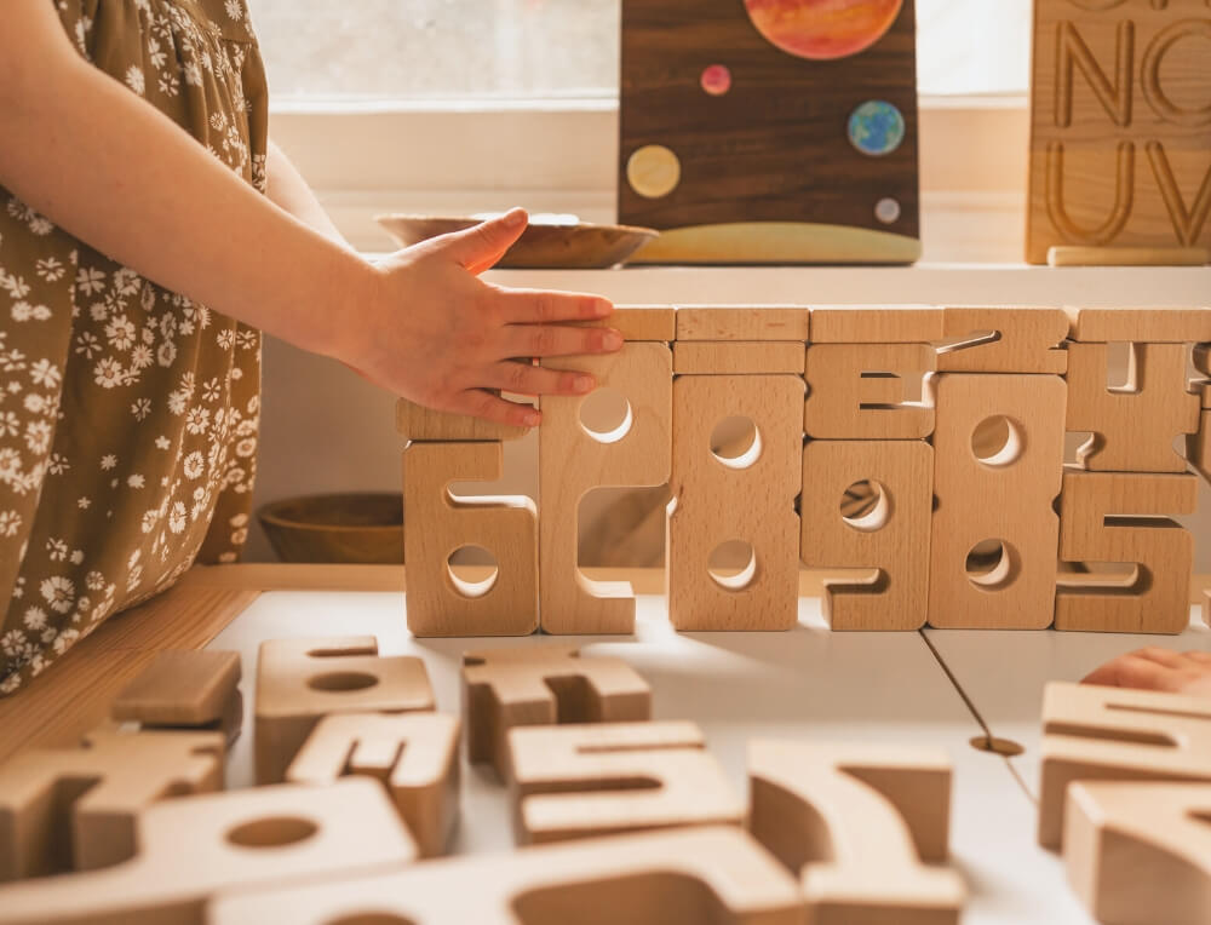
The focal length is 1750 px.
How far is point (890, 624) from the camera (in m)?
0.930
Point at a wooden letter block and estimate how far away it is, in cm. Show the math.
Location: (597, 470)
Edge pixels: (561, 632), (631, 344)
Apparent size = sqrt((631 - 561)**2 + (632 - 344)**2) = 296 px
Real size ~ 15.5 cm
Depth = focal length * real size / apparent size = 1750 * 15.5 / 296 = 91.6 cm
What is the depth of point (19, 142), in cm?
80.4
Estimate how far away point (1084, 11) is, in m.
1.187
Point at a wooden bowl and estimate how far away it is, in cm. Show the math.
Location: (537, 241)
Edge pixels: (377, 219), (658, 236)
Apparent size = sqrt((658 - 377)**2 + (236 - 219)**2) = 282 px
Real size ~ 18.0 cm
Depth = focal length * real size / apparent size = 1750 * 18.0 / 282 = 111.7 cm
